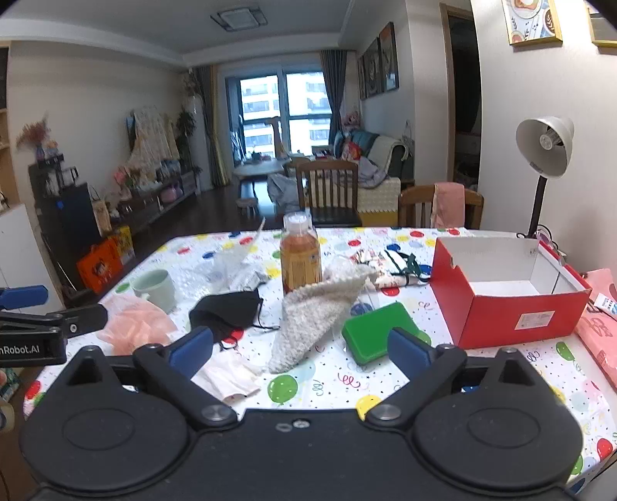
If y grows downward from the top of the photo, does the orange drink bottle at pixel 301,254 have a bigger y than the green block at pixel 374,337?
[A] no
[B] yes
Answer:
[A] no
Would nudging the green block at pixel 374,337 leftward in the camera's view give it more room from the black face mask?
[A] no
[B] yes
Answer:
[A] no
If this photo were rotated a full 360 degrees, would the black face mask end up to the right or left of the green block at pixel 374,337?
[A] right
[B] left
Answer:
[B] left
